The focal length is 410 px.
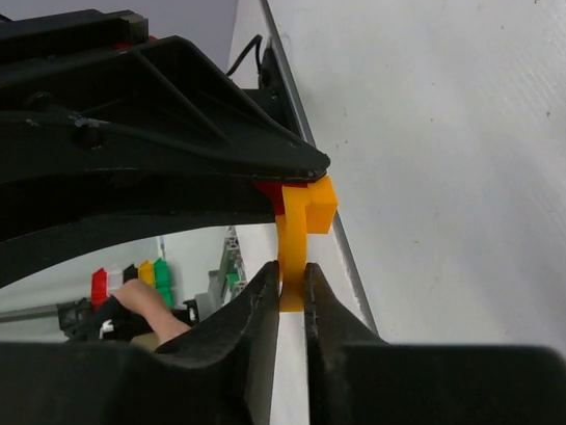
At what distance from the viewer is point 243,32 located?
2.451 ft

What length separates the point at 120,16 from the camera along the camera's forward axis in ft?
0.51

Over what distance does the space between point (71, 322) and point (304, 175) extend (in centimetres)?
227.7

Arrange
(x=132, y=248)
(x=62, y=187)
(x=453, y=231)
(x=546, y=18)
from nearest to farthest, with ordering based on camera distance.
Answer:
1. (x=62, y=187)
2. (x=546, y=18)
3. (x=453, y=231)
4. (x=132, y=248)

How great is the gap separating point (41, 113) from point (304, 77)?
434mm

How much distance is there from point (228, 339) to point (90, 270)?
272.4cm

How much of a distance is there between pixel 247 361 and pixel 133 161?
3.24 inches

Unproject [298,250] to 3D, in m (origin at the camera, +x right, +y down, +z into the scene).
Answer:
(0.005, 0.013, 0.135)

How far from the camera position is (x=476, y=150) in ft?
0.83

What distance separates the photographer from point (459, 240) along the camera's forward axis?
0.27 metres

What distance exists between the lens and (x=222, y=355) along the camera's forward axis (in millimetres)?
65

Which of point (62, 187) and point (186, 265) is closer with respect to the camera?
point (62, 187)

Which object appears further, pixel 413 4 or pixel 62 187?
pixel 413 4

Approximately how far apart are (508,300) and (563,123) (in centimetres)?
10.6

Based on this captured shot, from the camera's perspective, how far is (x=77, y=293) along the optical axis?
2.44 meters

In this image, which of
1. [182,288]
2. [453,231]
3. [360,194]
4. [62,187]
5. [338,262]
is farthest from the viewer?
[182,288]

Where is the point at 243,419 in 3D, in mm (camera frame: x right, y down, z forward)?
(-6, 34, 66)

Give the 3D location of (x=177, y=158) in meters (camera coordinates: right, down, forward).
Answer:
(-0.034, -0.017, 0.133)

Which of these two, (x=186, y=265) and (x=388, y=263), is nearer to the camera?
(x=388, y=263)

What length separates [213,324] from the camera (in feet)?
0.29

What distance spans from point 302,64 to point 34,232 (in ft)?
1.44

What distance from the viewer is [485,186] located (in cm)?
24.7

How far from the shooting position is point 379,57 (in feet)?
1.14
